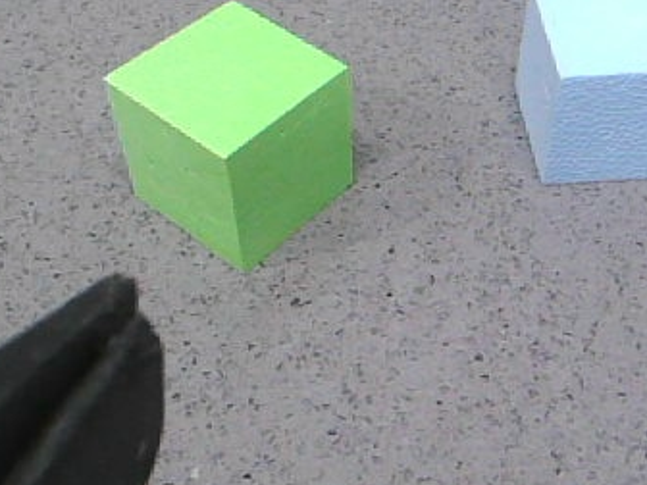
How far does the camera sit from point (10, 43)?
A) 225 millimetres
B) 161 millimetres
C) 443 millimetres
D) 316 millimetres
C)
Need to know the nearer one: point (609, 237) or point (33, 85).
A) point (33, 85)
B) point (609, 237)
B)
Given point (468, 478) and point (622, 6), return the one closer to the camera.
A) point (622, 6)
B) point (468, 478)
B)
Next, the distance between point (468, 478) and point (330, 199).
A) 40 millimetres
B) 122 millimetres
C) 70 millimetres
B)
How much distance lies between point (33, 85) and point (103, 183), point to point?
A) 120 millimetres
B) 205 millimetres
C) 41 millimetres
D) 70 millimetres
D)
